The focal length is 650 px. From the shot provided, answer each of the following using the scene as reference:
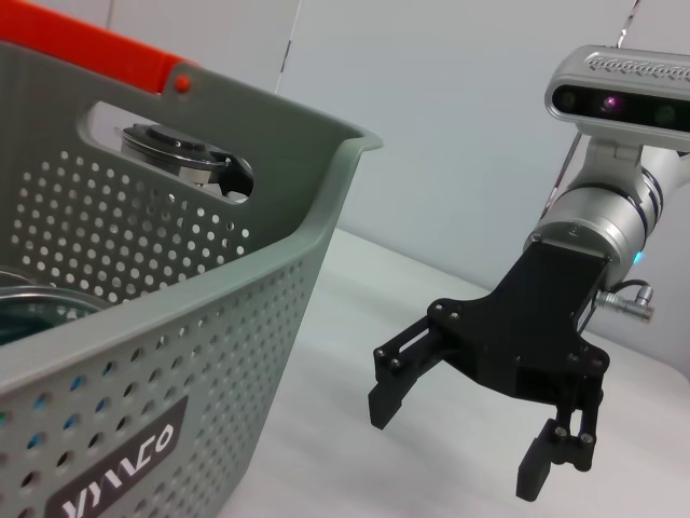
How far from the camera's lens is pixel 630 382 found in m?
0.677

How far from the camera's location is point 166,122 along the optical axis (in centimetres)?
35.8

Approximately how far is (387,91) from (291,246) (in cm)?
64.2

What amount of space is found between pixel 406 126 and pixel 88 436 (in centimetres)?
72.3

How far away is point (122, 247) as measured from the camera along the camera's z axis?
15.04 inches

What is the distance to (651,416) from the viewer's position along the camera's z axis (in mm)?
613

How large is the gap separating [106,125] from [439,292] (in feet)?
1.286

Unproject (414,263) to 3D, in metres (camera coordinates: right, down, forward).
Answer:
(0.096, 0.000, 0.823)

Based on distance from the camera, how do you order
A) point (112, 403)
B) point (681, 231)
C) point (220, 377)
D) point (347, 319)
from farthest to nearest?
1. point (681, 231)
2. point (347, 319)
3. point (220, 377)
4. point (112, 403)

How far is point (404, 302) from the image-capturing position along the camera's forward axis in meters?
0.678

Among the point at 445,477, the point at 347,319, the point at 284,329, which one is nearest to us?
the point at 284,329

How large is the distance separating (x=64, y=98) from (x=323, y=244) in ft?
0.612

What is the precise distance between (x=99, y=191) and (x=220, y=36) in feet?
1.763

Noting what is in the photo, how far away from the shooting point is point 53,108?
373 millimetres

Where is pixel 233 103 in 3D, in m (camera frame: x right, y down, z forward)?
(-0.055, -0.084, 0.344)

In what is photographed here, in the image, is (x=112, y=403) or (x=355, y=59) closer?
(x=112, y=403)

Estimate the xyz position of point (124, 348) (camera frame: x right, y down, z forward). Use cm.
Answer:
(-5.1, 2.0, 15.7)

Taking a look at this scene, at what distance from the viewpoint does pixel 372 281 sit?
0.708 m

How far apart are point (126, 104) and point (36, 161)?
0.220 ft

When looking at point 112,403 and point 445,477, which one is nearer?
point 112,403

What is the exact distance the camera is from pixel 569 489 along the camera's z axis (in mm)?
441

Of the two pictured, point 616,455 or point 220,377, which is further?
point 616,455

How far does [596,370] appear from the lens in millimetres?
314
